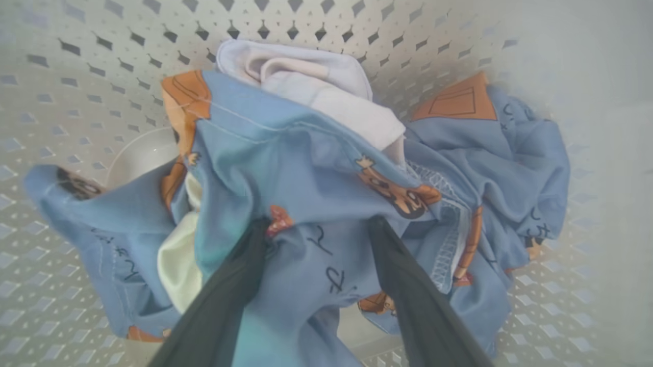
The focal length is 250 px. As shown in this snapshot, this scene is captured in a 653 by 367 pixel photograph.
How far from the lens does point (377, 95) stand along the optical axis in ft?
0.514

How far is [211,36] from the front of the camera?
10.4cm

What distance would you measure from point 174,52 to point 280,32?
0.158 feet

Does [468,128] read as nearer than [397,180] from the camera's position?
No

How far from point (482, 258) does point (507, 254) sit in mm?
15

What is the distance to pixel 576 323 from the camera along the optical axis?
0.128 meters

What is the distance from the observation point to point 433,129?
0.126m

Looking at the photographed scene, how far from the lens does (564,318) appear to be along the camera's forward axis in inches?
5.28

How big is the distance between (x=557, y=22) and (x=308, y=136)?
0.117 m

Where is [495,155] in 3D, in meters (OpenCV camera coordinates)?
(0.080, -0.020, 0.118)

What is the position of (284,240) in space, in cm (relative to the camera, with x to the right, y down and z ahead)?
(-1.6, 1.6, 9.3)

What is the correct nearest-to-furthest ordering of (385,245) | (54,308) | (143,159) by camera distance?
(385,245)
(54,308)
(143,159)

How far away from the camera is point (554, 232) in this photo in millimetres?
126

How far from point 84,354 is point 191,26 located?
16.6 centimetres

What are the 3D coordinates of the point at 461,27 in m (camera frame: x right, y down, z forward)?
(0.061, -0.079, 0.111)

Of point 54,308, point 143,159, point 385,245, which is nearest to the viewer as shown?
point 385,245

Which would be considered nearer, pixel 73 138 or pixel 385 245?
pixel 385 245

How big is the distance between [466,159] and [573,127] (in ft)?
0.201

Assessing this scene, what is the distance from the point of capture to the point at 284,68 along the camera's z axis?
0.400ft

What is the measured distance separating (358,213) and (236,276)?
4.8 cm

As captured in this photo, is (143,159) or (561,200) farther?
(143,159)

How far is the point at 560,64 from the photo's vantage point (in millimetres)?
111

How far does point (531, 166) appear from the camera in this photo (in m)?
0.118
